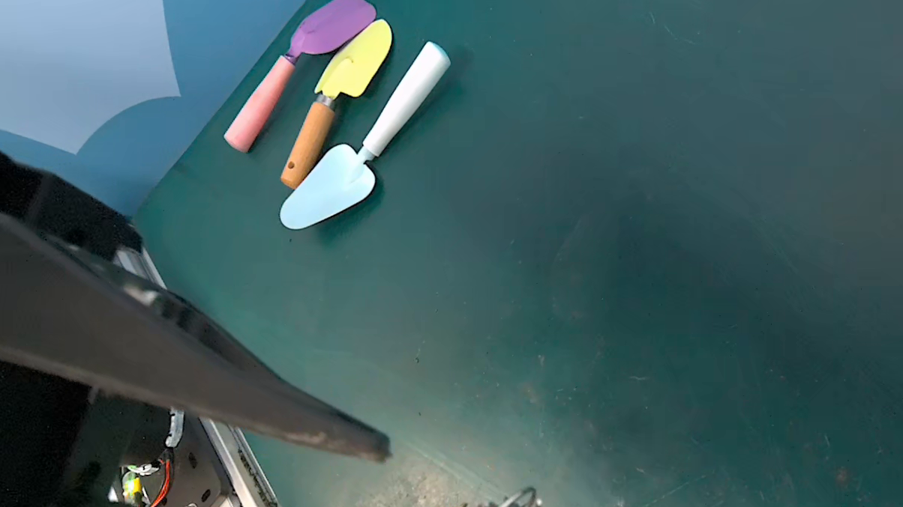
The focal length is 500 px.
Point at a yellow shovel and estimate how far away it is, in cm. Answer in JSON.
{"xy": [355, 63], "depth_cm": 50.5}
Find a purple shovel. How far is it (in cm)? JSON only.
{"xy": [346, 16], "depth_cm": 53.6}
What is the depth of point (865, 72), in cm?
32.0
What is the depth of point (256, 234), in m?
0.506
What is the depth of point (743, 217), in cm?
32.3
